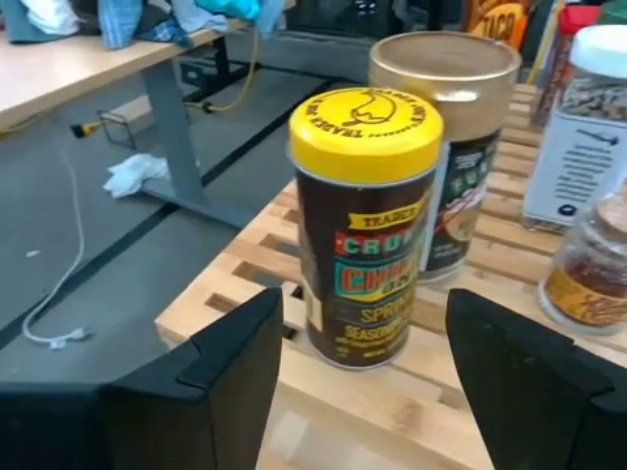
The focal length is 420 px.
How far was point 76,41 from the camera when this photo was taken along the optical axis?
1016mm

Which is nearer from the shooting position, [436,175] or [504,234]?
[436,175]

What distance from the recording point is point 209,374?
0.202 feet

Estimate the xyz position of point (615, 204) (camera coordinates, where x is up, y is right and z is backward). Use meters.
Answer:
(0.013, 0.131, -0.180)

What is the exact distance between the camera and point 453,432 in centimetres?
16.4

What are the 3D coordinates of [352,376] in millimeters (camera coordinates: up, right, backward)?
(-62, 17, -184)

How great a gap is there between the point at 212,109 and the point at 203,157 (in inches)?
23.67

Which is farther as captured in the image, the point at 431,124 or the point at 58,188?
the point at 58,188

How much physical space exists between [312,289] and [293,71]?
3.110 meters

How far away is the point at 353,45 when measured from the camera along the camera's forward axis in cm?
334.1

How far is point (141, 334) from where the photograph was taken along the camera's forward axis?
1308mm

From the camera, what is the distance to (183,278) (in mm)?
1483

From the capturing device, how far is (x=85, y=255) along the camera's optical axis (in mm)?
1596

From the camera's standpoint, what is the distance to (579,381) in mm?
60

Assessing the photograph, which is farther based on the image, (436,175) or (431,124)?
(436,175)

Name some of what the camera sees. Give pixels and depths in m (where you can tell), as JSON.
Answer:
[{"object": "tan-lidded jar", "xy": [444, 149]}, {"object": "upright yellow-lidded jar", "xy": [362, 223], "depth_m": 0.139}]

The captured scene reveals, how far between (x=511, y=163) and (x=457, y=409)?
211 mm

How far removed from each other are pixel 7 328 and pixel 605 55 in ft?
5.402
